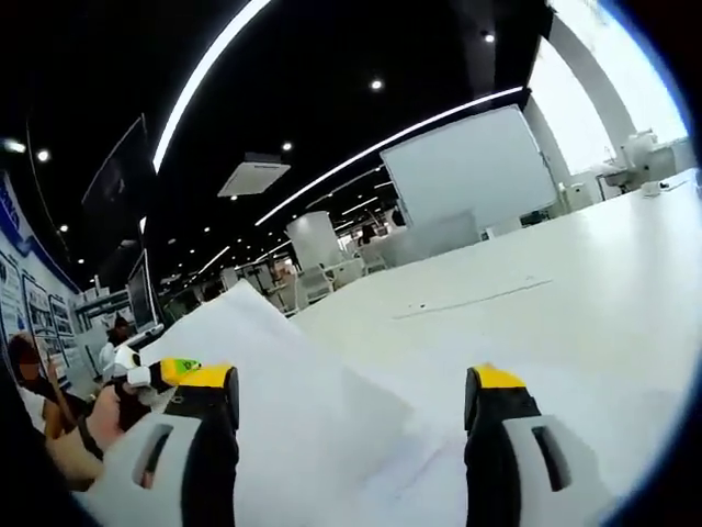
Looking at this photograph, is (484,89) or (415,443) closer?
(415,443)

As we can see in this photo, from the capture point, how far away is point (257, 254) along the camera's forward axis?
5260mm

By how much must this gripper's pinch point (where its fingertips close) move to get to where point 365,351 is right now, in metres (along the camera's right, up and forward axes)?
(0.009, -0.069, 0.192)

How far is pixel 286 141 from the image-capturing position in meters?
3.079

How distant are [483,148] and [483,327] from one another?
1148mm

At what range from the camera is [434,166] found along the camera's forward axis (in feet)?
3.610

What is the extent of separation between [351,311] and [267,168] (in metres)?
3.167

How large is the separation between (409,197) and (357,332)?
97.4cm

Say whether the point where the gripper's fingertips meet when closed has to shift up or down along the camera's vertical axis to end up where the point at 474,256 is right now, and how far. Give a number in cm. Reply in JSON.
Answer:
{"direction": "up", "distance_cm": 8.7}

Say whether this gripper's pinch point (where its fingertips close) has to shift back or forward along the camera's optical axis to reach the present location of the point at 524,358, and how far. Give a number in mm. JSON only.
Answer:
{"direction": "forward", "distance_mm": 24}

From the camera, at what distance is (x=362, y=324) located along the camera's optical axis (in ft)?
1.470

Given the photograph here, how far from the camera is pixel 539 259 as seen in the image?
353 mm

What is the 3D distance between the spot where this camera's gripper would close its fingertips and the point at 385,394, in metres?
0.104

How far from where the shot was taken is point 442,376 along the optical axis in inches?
7.61

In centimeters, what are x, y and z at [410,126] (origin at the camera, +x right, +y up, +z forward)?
(109.2, 259.0, 362.0)

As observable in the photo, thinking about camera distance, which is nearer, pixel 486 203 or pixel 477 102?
pixel 486 203

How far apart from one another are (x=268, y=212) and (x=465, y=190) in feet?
15.874

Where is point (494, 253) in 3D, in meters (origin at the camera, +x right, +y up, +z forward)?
(0.404, 0.038, 0.566)

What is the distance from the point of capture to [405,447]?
124 mm

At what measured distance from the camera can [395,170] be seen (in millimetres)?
1187

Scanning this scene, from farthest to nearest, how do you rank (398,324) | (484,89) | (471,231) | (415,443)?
(484,89) → (471,231) → (398,324) → (415,443)

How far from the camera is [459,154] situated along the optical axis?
1.032 meters

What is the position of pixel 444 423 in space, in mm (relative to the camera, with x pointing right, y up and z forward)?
(69, -116, 132)

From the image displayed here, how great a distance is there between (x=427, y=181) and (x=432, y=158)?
13.6 cm

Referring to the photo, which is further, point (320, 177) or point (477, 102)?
point (320, 177)

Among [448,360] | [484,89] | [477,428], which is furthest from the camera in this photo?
[484,89]

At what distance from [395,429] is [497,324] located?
176 millimetres
